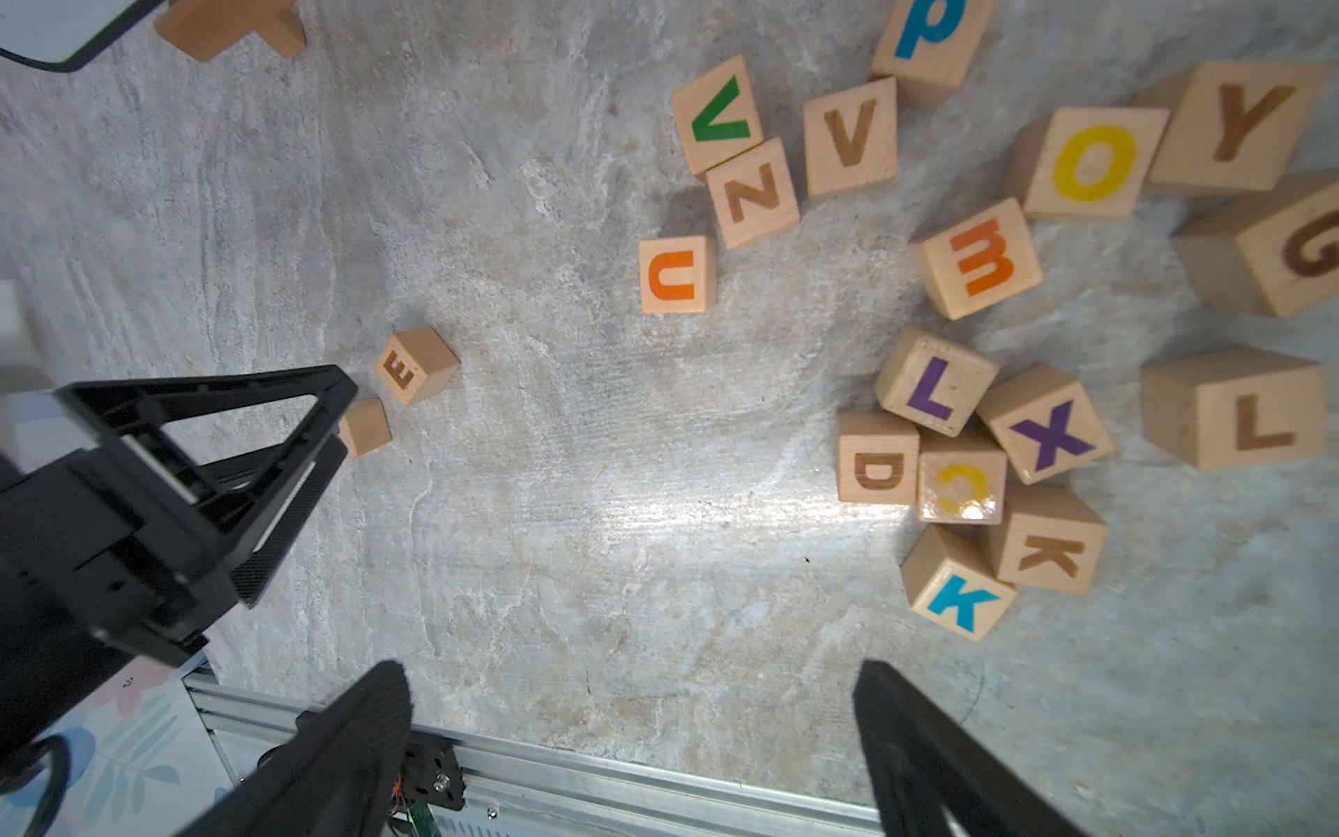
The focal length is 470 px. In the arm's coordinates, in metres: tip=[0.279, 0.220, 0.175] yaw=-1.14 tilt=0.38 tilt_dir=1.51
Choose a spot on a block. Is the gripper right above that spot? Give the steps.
Block: at (1081, 161)
Where the gripper would land: (750, 434)
Offset right in the picture ≈ 0.101 m
Offset up in the picture ≈ 0.108 m
Picture right, in the arm's axes = (cos(yaw), sin(yaw)) = (cos(-1.14), sin(-1.14)) = (0.418, -0.909)
Picture up, in the arm's axes = (-sin(yaw), cos(yaw)) = (0.909, 0.418)
Move = offset right × picture right + offset up × picture up = 0.101 × (0.418, -0.909) + 0.108 × (0.909, 0.418) = (0.140, -0.047) m
New position = tip + move = (0.279, 0.220) + (0.140, -0.047) = (0.419, 0.173) m
Length of the move = √(0.140² + (-0.047)²) = 0.148 m
Lined up (within 0.02 m)? 0.148 ≥ 0.02, so no
